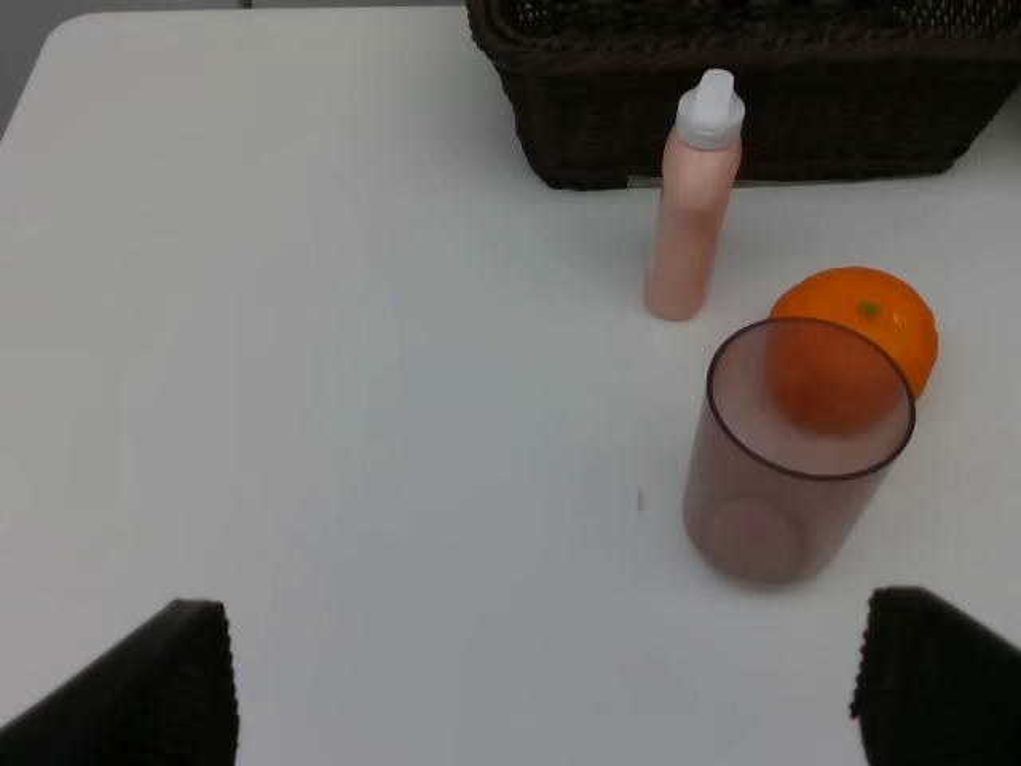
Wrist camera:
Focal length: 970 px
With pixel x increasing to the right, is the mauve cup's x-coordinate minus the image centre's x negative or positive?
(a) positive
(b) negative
a
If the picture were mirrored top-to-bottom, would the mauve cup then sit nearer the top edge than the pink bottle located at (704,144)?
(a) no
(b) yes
b
